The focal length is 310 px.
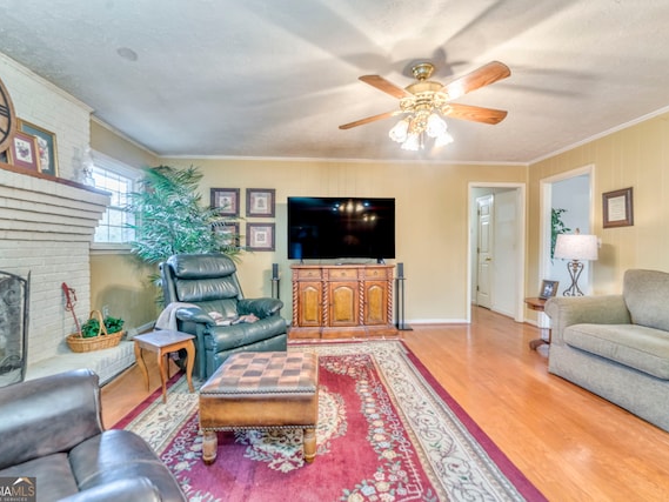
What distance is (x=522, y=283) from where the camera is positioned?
4622mm

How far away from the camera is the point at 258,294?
448 centimetres

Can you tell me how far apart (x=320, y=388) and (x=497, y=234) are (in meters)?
4.22

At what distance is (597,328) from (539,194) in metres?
2.56

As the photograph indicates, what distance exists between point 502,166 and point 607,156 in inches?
54.6

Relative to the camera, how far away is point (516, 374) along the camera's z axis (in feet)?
9.04

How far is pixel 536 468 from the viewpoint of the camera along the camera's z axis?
63.0 inches

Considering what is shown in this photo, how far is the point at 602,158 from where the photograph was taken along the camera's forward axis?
3450mm

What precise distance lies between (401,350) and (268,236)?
2.38m

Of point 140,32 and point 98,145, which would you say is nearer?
point 140,32

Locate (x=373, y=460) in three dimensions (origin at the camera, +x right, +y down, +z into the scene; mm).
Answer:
(206, 1111, 1659)

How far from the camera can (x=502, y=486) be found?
1474 mm

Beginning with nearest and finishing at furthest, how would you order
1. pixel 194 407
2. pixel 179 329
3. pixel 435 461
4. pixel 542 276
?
1. pixel 435 461
2. pixel 194 407
3. pixel 179 329
4. pixel 542 276

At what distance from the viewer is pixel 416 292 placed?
4621 millimetres

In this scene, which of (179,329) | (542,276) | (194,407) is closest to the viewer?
(194,407)

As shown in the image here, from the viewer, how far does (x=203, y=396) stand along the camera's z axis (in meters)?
1.59

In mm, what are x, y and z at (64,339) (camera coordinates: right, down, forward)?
(-2301, 751, 2686)

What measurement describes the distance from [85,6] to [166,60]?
501mm

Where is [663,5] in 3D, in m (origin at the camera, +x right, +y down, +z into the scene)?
(1.70, -1.27, 1.60)

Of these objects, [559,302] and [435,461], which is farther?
[559,302]

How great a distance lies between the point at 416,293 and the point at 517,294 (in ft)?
5.06

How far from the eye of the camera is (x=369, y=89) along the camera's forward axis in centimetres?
248
